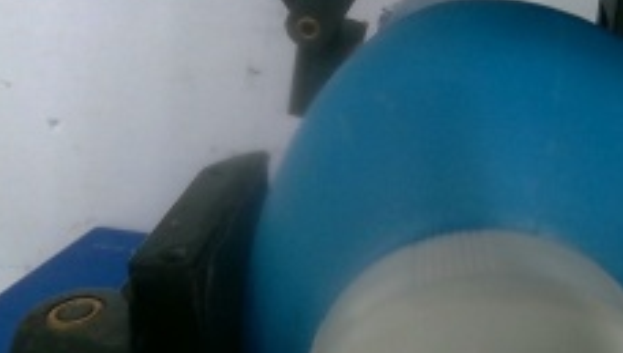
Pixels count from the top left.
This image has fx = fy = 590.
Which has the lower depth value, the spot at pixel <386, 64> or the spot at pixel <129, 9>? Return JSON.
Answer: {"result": "spot at pixel <386, 64>"}
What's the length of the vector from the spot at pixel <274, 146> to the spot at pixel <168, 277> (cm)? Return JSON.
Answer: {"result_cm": 26.9}
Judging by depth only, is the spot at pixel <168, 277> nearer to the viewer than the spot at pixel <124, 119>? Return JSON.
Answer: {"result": true}
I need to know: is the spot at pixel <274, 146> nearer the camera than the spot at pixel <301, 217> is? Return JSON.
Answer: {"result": false}
